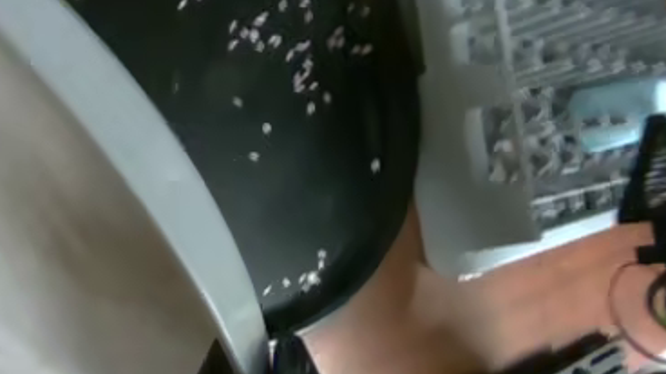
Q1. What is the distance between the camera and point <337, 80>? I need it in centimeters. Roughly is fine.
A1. 47 cm

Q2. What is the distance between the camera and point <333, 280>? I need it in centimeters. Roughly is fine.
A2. 44 cm

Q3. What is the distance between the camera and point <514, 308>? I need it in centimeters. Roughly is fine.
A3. 61 cm

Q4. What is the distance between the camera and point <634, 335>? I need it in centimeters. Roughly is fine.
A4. 77 cm

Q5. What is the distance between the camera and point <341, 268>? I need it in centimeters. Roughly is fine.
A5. 45 cm

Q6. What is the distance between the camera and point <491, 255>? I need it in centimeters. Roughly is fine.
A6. 52 cm

